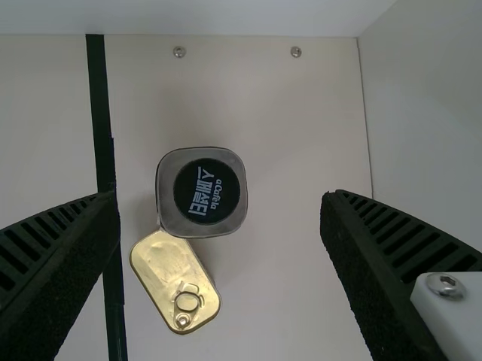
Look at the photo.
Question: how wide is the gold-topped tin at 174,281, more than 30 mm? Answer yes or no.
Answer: yes

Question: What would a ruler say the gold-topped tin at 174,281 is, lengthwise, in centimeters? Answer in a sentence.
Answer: The physical length of the gold-topped tin at 174,281 comes to roughly 9.8 cm.

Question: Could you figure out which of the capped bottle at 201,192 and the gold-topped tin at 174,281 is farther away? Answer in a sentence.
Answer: Of the pair the capped bottle at 201,192 and the gold-topped tin at 174,281, the one farther out is the gold-topped tin.

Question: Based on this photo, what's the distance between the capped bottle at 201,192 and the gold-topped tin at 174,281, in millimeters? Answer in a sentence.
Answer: The 3D distance between the capped bottle at 201,192 and the gold-topped tin at 174,281 comes to 145 mm.

